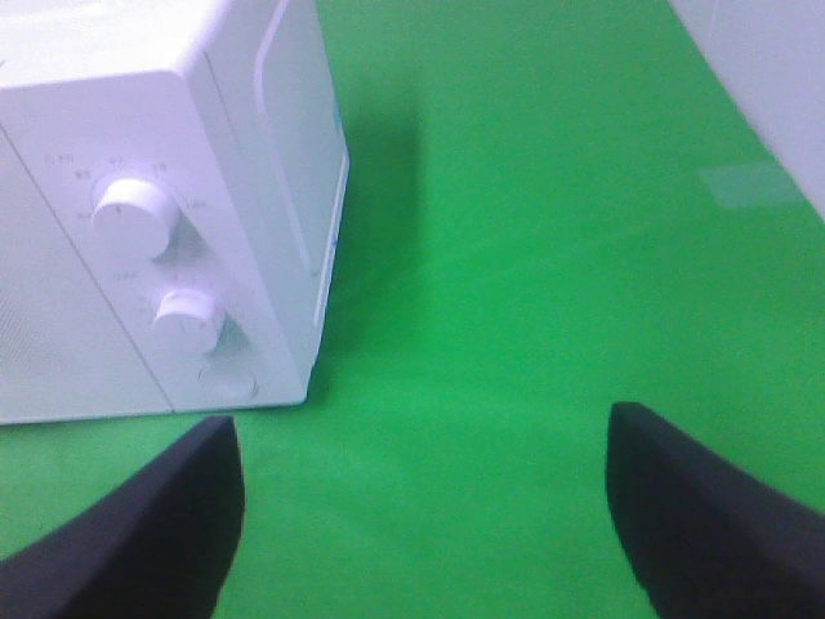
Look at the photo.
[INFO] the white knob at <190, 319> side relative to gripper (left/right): left
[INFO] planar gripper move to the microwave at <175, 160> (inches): 4.3 to the left, 0.7 up
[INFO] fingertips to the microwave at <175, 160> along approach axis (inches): 8.3
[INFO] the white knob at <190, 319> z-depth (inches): 14.1
